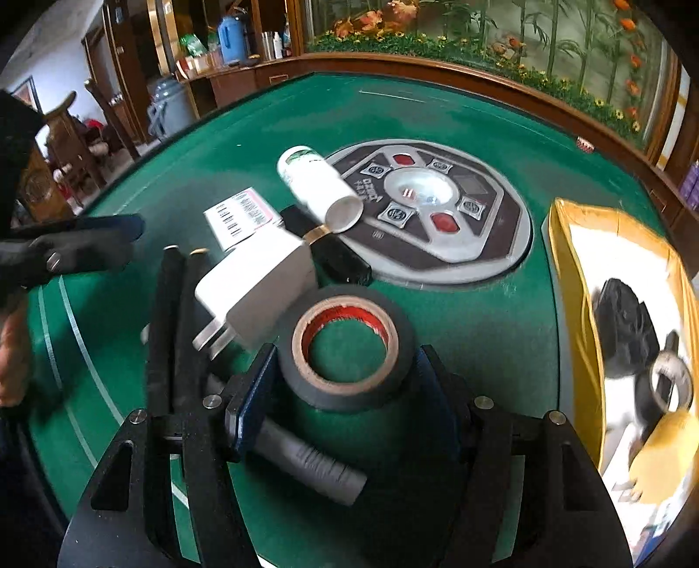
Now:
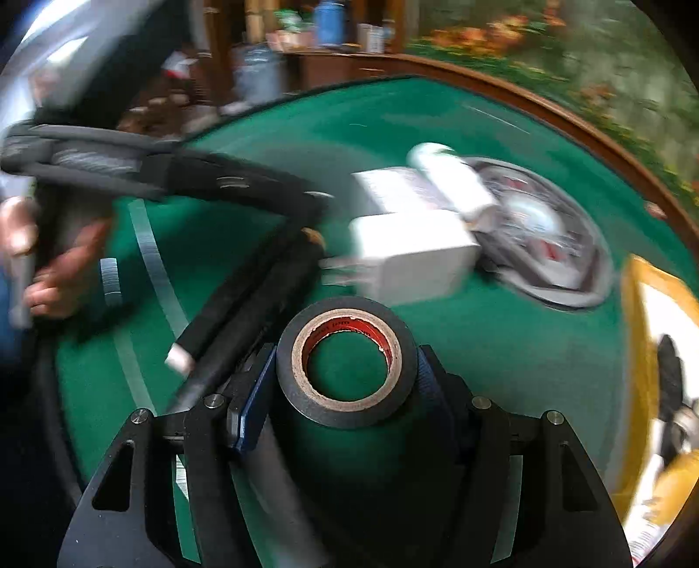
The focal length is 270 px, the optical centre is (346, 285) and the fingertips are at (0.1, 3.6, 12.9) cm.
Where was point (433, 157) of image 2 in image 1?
[287, 164]
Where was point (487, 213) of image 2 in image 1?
[339, 209]
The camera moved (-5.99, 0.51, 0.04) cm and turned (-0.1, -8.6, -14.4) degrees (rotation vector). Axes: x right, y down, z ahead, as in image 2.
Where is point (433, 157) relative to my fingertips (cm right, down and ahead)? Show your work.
Match in image 1: (287, 164)
Lens distortion: too large to triangulate
Estimated depth ≈ 19.4 cm
Right of the camera ≈ 7.1 cm
Down from the camera ≈ -10.4 cm
From the fingertips = (right, down, depth) - fingertips = (7.1, -10.4, 19.4) - (0.1, 3.6, 12.9) = (7.0, -14.0, 6.5) cm
Between the fingers? no
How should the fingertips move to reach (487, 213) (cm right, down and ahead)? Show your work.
Match in image 1: (339, 209)
Lens distortion: too large to triangulate
Estimated depth ≈ 16.9 cm
Right of the camera ≈ 10.1 cm
Down from the camera ≈ -5.2 cm
From the fingertips = (right, down, depth) - fingertips = (10.1, -5.2, 16.9) - (0.1, 3.6, 12.9) = (10.0, -8.8, 4.0) cm
Between the fingers? no
